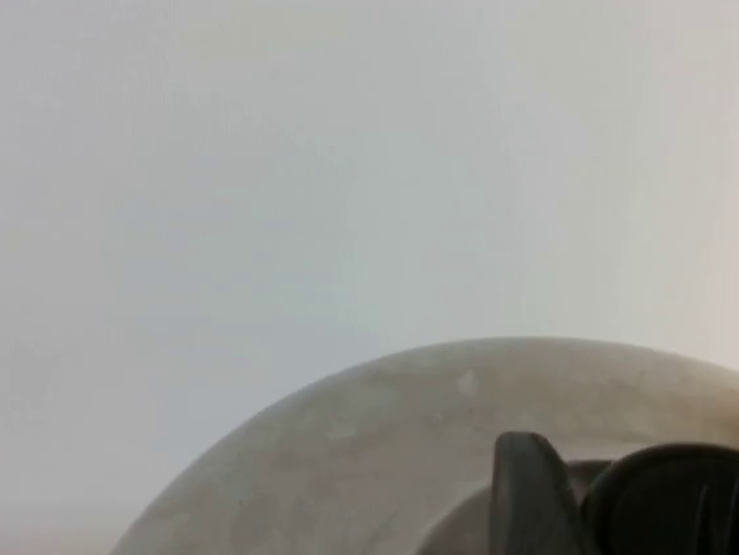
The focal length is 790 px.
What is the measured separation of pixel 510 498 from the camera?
9.1 centimetres

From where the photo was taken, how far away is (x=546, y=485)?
0.307 ft

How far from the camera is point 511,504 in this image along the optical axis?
90 millimetres

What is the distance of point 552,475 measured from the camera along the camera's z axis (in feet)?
0.32
